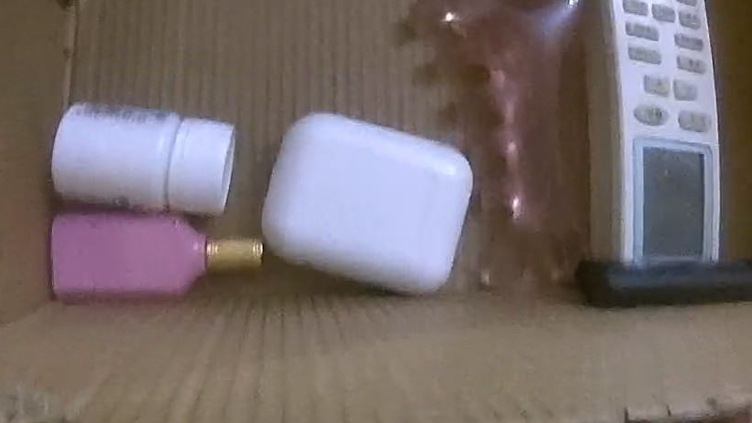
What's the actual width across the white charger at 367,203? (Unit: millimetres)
53 millimetres.
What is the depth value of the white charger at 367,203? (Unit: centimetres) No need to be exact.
14 centimetres.
